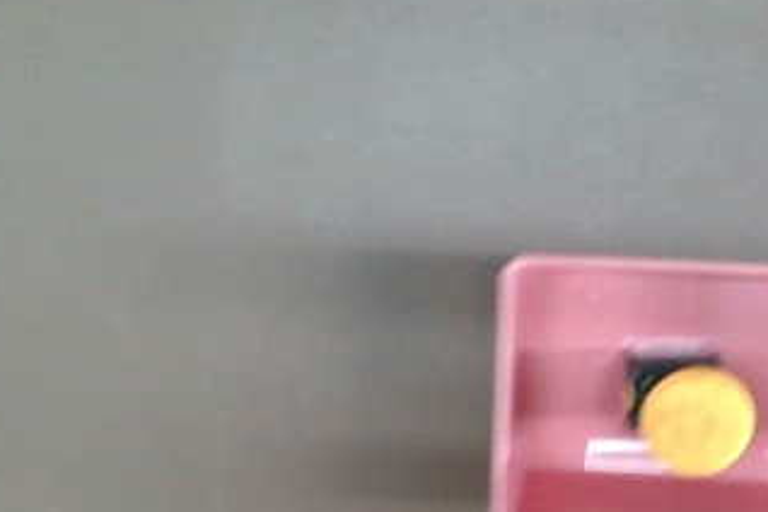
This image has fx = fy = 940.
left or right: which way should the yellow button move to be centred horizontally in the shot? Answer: left
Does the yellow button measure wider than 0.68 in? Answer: yes
